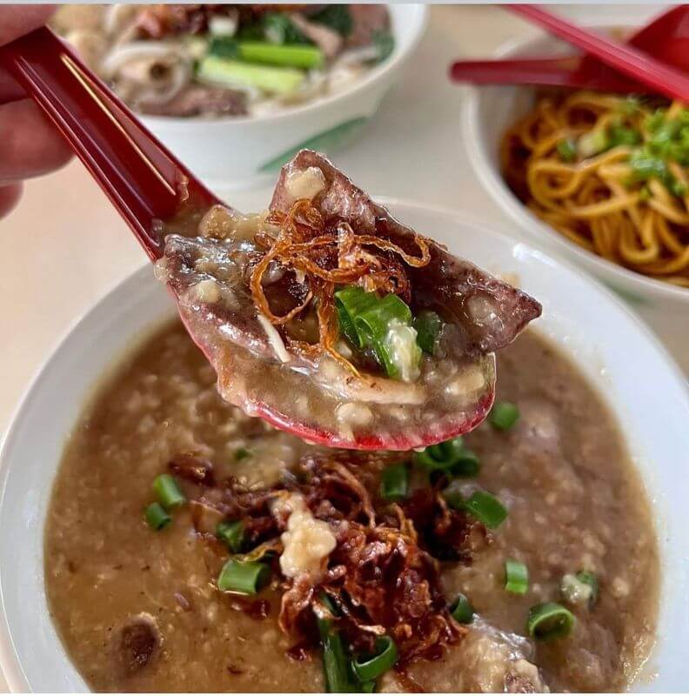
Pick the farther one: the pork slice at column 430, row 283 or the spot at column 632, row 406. The spot at column 632, row 406.
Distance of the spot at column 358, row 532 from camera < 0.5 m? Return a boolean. True
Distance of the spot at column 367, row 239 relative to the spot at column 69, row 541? 0.088 m.
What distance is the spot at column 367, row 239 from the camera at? 0.216 m.
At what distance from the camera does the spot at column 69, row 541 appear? 0.242 m.
